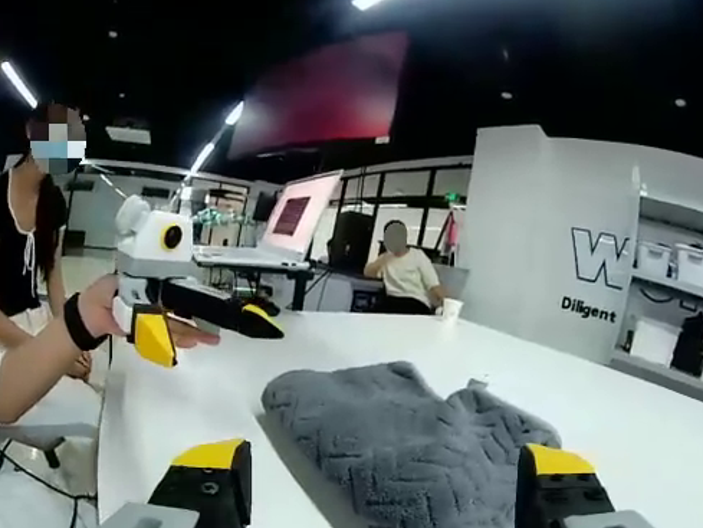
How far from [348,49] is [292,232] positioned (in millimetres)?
536

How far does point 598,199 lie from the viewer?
1.974 m

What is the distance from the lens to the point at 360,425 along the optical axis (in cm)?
19.9

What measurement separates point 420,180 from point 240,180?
11.190ft

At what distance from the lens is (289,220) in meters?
0.829

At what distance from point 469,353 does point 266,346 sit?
458mm

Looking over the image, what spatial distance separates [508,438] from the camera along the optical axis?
18.2cm

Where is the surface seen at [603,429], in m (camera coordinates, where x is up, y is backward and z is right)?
(-0.236, -0.289, 0.381)

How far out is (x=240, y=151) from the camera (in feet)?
2.905

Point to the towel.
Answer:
(403, 453)

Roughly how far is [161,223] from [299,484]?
25.3 cm

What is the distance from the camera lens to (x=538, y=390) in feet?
1.459

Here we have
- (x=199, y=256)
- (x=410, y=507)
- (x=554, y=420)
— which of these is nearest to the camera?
(x=410, y=507)

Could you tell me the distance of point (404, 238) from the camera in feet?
7.789

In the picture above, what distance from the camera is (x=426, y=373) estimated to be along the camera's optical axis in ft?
1.569

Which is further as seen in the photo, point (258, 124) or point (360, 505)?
point (258, 124)

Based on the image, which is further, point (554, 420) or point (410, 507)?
point (554, 420)

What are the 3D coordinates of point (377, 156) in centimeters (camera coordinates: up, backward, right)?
(173.4, -463.9, 38.4)
